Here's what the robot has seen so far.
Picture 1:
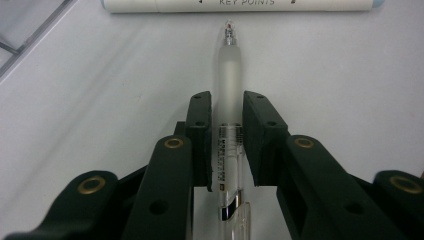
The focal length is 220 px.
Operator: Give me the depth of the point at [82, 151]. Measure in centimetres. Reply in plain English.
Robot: 10.9cm.
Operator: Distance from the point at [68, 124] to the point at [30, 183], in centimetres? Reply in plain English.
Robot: approx 3.3cm
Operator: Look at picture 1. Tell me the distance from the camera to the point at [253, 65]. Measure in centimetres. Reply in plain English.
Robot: I'd say 11.6cm.
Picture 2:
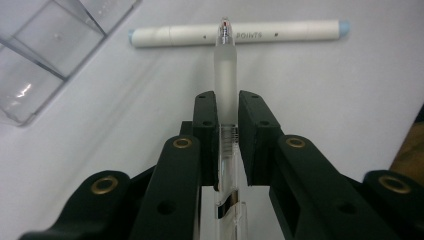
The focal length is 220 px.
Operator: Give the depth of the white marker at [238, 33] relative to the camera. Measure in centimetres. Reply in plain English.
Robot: The camera is 14.3cm from the white marker at [238, 33].
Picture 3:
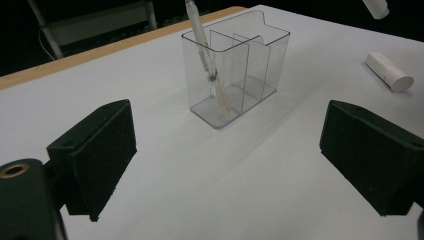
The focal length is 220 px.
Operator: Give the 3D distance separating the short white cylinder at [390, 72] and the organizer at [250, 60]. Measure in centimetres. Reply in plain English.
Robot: Just about 23.9cm.
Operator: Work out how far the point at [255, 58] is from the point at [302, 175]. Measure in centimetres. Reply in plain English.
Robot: I get 13.3cm.
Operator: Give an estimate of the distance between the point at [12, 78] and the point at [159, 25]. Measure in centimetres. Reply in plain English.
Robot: 222.8cm or so.
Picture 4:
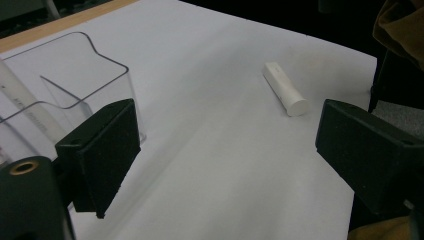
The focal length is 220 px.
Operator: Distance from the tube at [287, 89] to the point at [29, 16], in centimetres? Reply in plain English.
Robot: 190.6cm or so.
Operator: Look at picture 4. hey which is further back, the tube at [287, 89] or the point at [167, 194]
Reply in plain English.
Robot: Probably the tube at [287, 89].
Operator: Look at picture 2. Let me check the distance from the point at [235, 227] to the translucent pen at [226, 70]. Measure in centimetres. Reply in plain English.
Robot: 6.7cm or so.
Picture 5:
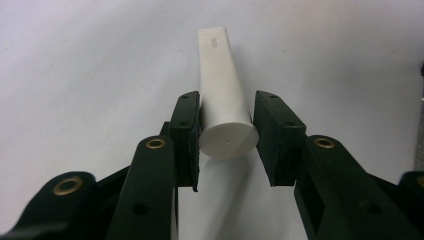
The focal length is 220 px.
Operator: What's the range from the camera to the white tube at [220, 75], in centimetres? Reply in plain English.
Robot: 10.6cm or so.
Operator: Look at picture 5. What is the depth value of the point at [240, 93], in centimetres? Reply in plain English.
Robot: It's about 9.8cm away.
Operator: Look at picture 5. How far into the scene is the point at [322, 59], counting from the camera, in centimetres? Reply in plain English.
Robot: The point at [322, 59] sits about 15.6cm away.
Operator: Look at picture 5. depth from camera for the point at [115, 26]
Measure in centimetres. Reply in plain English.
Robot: The point at [115, 26] sits about 18.1cm away.
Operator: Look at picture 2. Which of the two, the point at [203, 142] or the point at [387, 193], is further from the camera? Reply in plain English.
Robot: The point at [203, 142] is farther.
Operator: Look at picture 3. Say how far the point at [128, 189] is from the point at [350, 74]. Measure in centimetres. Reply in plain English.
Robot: My estimate is 37.2cm.
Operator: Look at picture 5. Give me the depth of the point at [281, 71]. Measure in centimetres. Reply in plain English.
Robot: That's 15.1cm.
